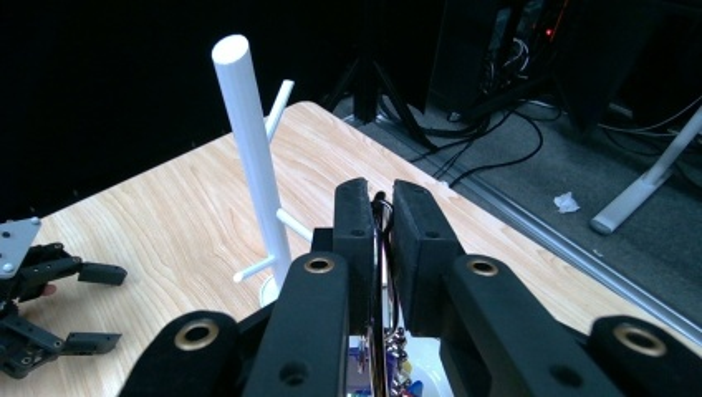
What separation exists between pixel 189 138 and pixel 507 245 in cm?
96.8

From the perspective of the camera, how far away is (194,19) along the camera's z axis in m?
0.94

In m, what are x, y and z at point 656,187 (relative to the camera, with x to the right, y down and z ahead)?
(1.121, -0.038, 1.307)

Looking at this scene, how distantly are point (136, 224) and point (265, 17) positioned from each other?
88.2 cm

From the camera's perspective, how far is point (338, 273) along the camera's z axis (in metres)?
0.07

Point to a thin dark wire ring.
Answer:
(381, 247)

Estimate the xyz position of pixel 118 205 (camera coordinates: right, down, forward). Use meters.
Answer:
(-0.307, 0.010, 0.473)

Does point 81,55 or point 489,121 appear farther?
point 489,121

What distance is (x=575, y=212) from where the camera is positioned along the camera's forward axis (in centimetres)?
128.0

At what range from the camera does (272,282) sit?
0.37m

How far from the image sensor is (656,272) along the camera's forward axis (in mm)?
1107

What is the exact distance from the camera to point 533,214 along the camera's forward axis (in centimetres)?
128.5

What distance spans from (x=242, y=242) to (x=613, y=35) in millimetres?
1428

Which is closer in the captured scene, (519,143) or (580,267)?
(580,267)

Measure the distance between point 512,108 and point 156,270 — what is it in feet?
5.73

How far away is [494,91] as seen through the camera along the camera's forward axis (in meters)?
1.62

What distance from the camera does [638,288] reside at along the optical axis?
107.0 cm

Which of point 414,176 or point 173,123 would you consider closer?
point 414,176
